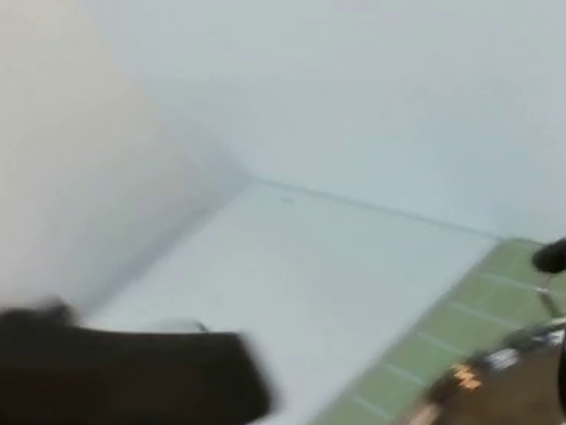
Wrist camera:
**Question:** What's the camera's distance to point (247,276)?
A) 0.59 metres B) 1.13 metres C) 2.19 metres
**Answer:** B

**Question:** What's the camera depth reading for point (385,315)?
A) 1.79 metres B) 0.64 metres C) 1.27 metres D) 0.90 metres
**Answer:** D

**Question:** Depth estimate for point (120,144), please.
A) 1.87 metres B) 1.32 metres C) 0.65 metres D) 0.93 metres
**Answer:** B

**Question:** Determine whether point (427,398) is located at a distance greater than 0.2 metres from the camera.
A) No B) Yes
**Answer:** B

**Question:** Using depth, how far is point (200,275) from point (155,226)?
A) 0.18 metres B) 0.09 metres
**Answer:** A

